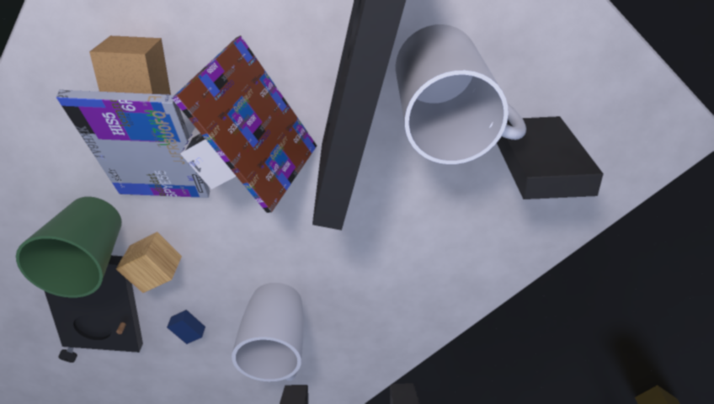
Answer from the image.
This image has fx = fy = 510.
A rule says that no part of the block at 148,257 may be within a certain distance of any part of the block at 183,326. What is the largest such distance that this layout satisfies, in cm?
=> 7.5
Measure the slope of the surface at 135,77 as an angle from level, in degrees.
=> 0
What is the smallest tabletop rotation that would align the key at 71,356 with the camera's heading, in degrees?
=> 31
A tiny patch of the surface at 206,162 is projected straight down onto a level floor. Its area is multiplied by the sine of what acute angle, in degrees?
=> 90
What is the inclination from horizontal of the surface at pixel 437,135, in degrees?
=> 90
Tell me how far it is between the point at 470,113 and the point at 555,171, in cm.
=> 8.8
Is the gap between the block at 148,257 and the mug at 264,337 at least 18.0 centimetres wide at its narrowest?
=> no
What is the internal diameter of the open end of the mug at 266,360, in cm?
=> 7.0
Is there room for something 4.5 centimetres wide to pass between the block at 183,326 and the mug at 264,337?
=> yes
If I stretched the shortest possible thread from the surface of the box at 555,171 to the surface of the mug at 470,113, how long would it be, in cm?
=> 2.2
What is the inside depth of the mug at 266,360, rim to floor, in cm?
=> 9.0
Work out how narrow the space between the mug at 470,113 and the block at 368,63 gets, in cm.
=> 2.6
